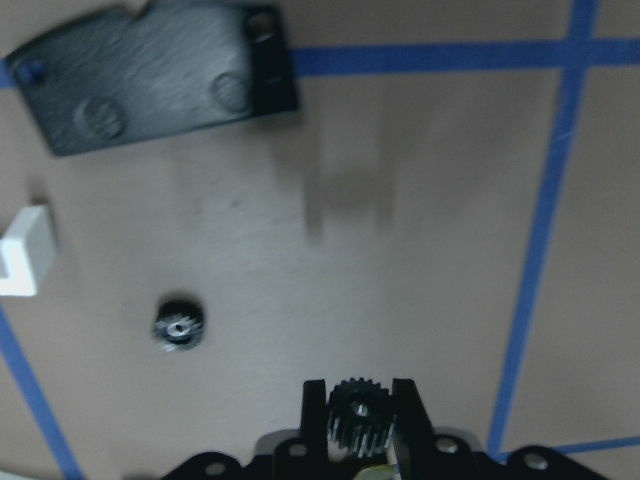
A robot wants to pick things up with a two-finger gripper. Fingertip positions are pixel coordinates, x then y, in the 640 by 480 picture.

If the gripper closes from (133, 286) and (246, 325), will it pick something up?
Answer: No

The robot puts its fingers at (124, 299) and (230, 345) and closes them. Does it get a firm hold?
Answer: Yes

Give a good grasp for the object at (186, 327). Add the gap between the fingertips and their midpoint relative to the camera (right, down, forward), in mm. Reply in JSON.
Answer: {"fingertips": [[130, 314], [228, 332]], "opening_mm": 43, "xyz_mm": [-64, 37, 210]}

